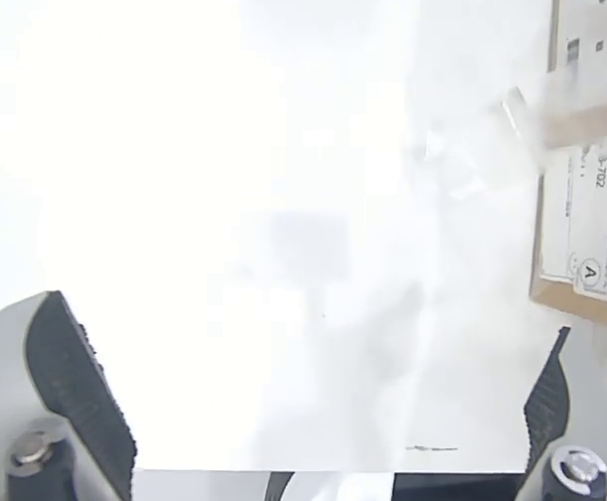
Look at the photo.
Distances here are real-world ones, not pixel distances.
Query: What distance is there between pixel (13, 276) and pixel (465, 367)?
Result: about 10.6 inches
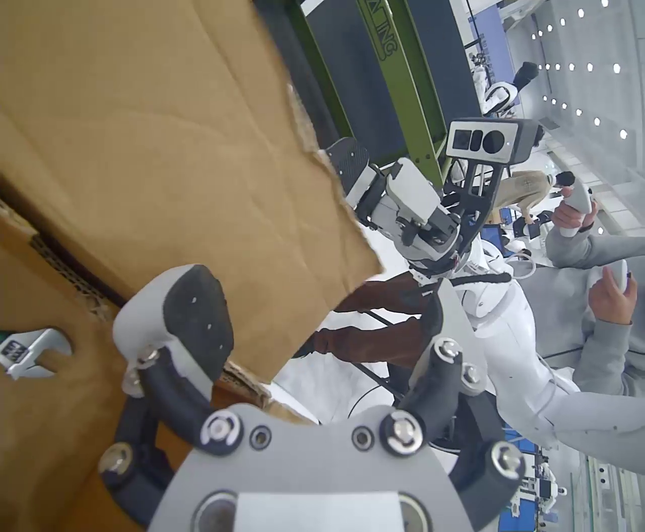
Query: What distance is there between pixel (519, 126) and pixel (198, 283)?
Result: about 9.9 inches
